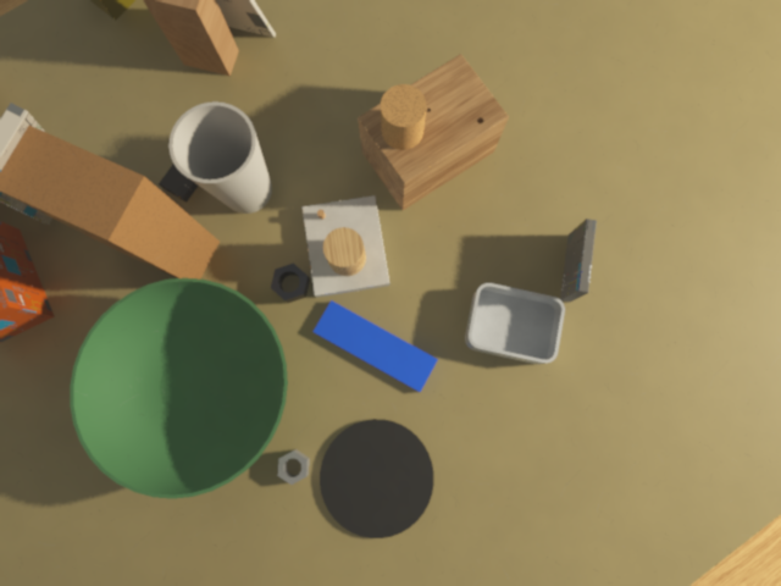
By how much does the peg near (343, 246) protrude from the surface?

4.2 cm

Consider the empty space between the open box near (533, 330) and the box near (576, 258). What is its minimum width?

0.7 cm

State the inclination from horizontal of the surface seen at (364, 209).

0 deg

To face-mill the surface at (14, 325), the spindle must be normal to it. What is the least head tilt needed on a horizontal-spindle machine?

0 deg

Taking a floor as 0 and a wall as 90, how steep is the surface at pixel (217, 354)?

1 deg

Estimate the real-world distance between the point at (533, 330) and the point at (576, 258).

7.9 cm

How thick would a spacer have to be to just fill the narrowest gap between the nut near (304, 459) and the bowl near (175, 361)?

2.7 cm

